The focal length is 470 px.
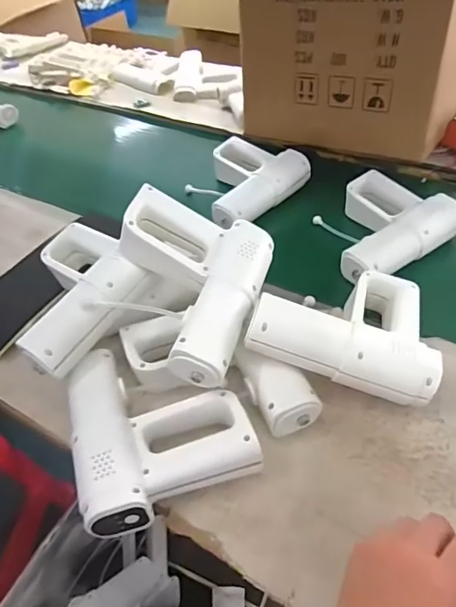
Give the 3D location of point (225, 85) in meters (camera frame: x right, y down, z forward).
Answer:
(-0.005, -0.521, 1.126)

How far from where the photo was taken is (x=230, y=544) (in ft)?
1.492

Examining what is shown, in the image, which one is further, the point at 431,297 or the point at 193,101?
the point at 193,101

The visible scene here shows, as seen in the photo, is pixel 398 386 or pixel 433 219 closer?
pixel 398 386

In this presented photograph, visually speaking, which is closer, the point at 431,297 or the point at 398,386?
the point at 398,386

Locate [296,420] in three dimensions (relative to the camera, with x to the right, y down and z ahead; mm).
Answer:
(74, 127, 510)

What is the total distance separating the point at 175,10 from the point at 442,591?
79.18 inches

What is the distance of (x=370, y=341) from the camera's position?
50.3 centimetres

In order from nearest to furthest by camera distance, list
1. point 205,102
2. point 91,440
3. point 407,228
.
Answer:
1. point 91,440
2. point 407,228
3. point 205,102

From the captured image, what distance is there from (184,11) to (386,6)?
1.324m

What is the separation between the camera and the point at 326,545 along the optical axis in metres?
0.451

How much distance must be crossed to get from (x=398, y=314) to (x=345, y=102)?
0.442 m

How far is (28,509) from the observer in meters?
1.044

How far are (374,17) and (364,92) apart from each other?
4.34 inches

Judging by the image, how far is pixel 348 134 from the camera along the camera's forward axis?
0.856 metres

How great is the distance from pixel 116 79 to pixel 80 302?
99.1 cm

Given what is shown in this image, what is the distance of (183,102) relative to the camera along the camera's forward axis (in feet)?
3.985

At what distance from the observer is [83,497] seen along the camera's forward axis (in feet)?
1.457

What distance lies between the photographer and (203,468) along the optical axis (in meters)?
0.470

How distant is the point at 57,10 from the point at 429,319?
2329 mm

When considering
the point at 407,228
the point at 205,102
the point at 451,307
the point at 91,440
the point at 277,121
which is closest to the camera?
the point at 91,440

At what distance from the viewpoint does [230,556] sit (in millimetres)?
447

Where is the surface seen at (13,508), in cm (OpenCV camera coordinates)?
(-46.5, 44.4, 102.1)
